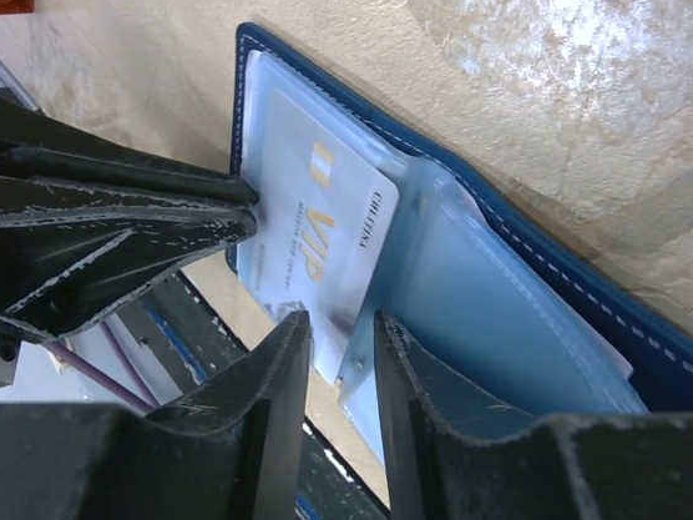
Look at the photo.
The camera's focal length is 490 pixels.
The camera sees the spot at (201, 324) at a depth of 0.27 m.
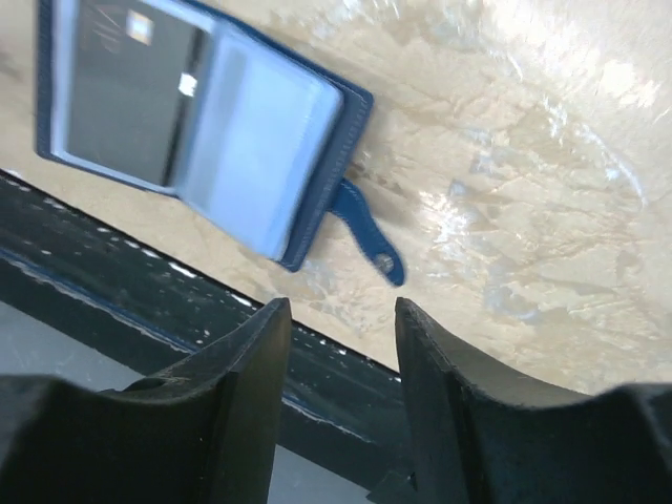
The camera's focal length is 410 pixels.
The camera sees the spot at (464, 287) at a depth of 0.23 m.
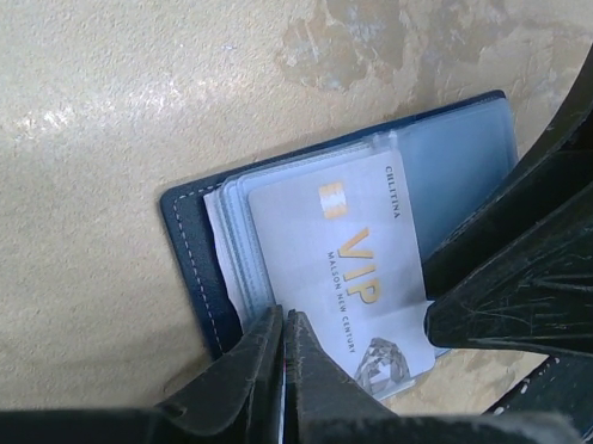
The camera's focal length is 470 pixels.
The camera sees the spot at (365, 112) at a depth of 0.18 m.
